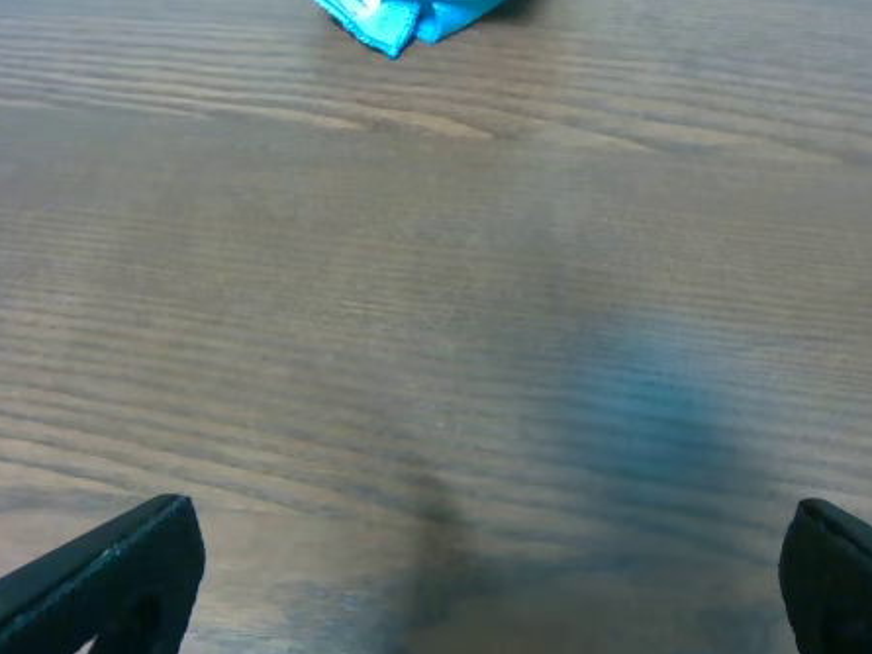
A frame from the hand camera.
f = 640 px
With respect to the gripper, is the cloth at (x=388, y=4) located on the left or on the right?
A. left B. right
A

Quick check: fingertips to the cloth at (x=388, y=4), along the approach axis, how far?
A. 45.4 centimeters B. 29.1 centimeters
B

